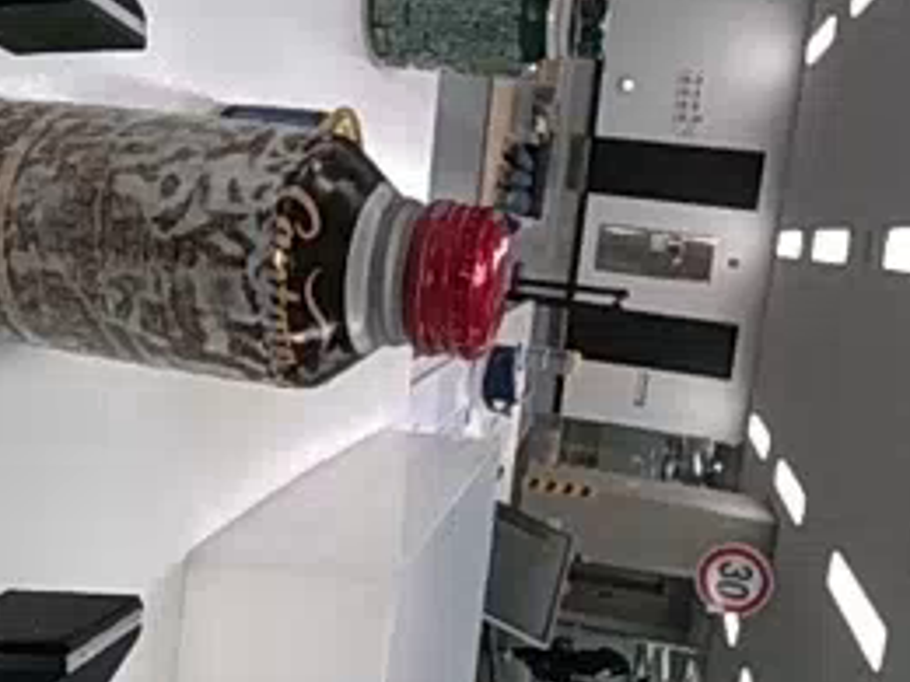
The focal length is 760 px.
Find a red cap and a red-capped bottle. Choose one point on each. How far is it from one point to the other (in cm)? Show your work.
Red cap: pixel (460, 271), depth ≈ 16.2 cm
Red-capped bottle: pixel (204, 246), depth ≈ 15.8 cm
Gap in the image plane ≈ 5.3 cm
Depth gap = 16.2 - 15.8 = 0.4 cm
Total distance = sqrt(gap in the image plane^2 + depth gap^2) = sqrt(5.3^2 + 0.4^2) = 5.3 cm
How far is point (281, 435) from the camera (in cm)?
39.8
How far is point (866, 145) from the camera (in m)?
6.696
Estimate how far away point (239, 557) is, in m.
0.315
